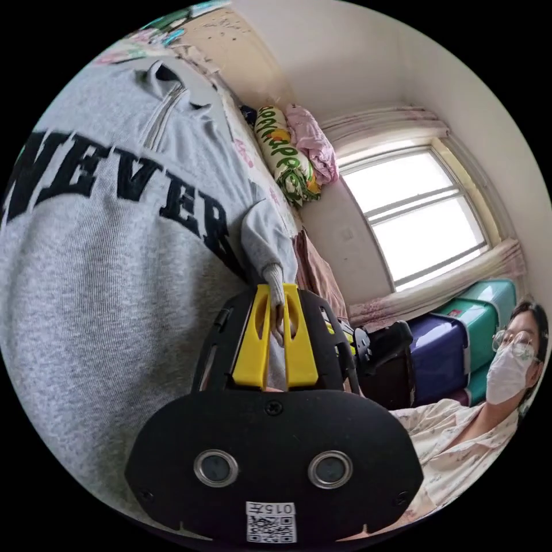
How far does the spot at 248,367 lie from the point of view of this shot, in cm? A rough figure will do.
About 6 cm
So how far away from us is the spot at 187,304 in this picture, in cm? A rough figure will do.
About 11 cm
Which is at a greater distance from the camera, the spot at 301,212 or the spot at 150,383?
The spot at 301,212
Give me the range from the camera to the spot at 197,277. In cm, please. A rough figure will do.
About 13 cm
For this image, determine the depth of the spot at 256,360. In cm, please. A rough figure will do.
About 7 cm
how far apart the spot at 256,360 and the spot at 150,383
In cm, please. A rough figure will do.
About 7 cm
